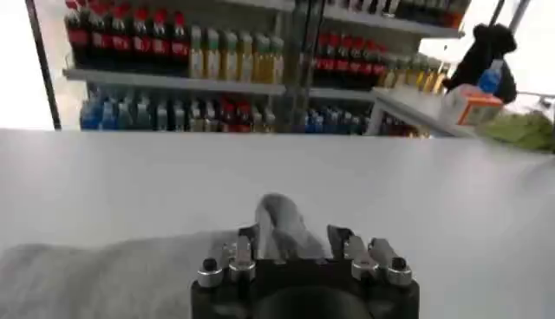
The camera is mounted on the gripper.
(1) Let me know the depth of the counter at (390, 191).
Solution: Maybe 47.3 centimetres.
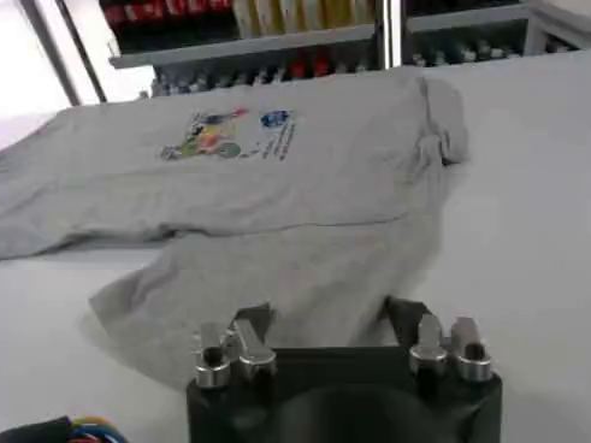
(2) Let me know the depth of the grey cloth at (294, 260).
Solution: Maybe 27.8 centimetres.
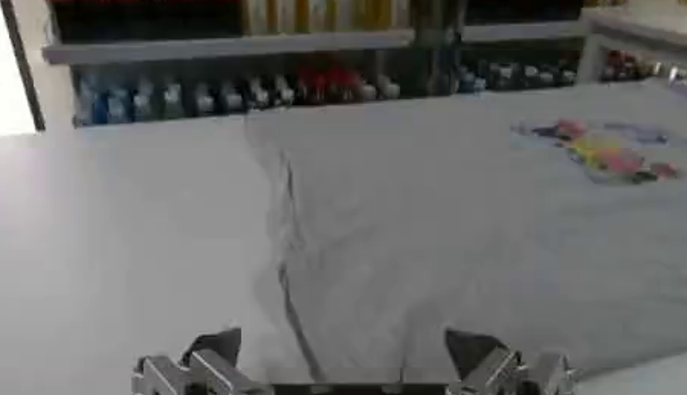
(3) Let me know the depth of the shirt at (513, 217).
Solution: Maybe 35.7 centimetres.
